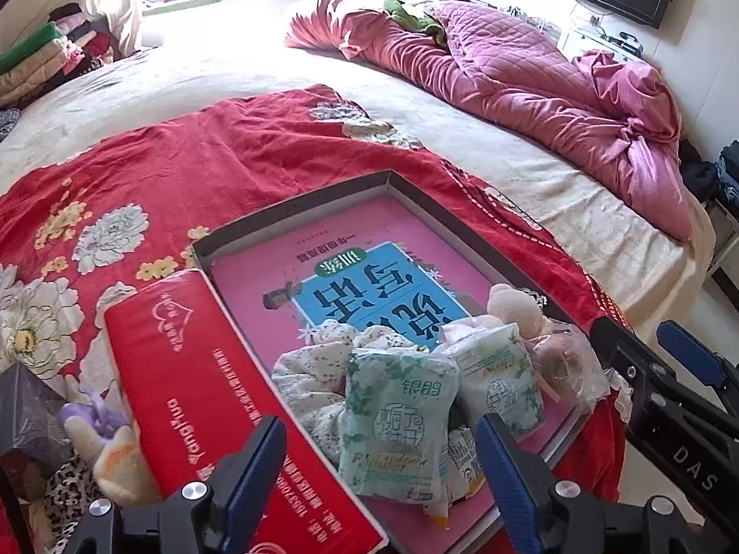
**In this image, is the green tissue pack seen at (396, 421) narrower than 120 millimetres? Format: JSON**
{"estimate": true}

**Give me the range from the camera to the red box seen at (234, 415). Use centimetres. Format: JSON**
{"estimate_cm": 13.9}

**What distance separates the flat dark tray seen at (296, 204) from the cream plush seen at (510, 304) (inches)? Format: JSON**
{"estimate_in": 8.3}

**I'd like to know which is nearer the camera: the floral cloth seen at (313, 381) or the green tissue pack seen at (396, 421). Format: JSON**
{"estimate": "green tissue pack"}

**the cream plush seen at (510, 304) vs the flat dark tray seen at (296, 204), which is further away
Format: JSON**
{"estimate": "flat dark tray"}

